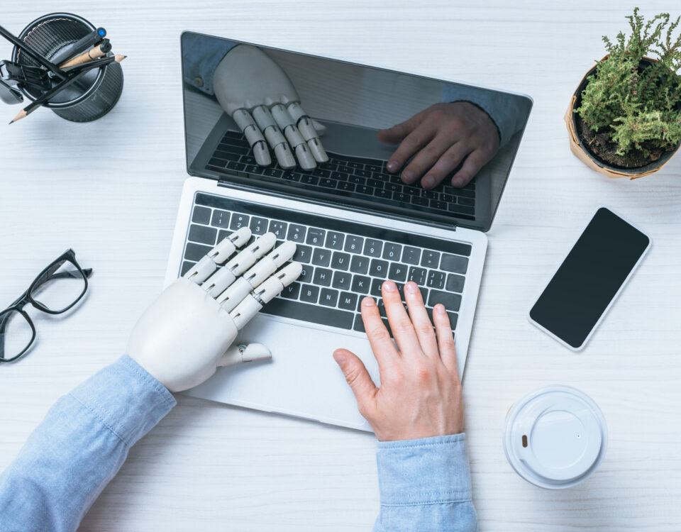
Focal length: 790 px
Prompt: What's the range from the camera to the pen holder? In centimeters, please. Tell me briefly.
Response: The distance between the lens and the pen holder is 78.0 cm.

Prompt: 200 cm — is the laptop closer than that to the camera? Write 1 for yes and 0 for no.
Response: 1

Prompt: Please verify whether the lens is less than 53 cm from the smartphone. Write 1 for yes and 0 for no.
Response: 0

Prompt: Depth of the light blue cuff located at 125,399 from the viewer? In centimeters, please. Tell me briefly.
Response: The distance from the camera to the light blue cuff located at 125,399 is 71.6 cm.

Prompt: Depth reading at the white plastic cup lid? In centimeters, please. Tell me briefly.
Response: The white plastic cup lid appears at a camera distance of 71.7 cm.

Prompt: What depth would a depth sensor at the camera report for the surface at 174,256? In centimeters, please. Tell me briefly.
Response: Measured from the camera, the surface at 174,256 is 76.7 cm away.

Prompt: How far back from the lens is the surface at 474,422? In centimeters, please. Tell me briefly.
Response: Seen from the camera, the surface at 474,422 lies at a depth of 76.6 cm.

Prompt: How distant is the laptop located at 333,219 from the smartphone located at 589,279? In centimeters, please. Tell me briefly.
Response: distance from the smartphone located at 589,279 to the laptop located at 333,219 is roughly 25.8 cm

